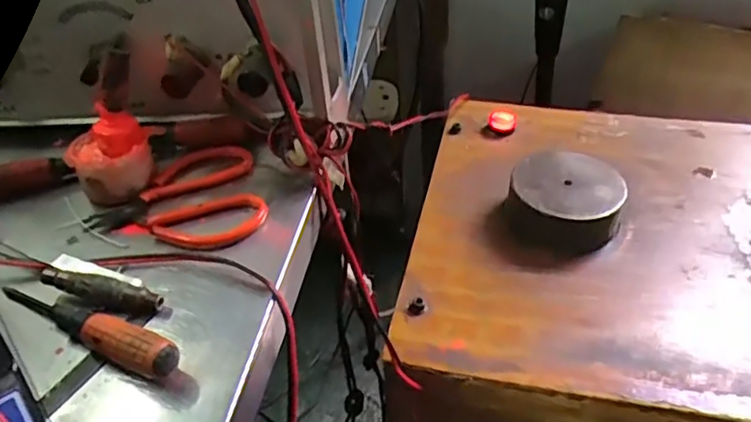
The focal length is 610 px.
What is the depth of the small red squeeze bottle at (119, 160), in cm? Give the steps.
Endpoints: (132, 115), (90, 201)
True size ≈ 6.1 cm
Size in the image = √((132 - 90)² + (201 - 115)²) = 96 px
Distance from the camera = focal length · true size / size in the image = 610 · 6.1 / 96 = 38.8 cm
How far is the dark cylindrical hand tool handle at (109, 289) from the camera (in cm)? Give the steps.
Endpoints: (39, 275), (159, 308)
True size ≈ 6.6 cm
Size in the image = √((159 - 39)² + (308 - 275)²) = 124 px
Distance from the camera = focal length · true size / size in the image = 610 · 6.6 / 124 = 32.5 cm
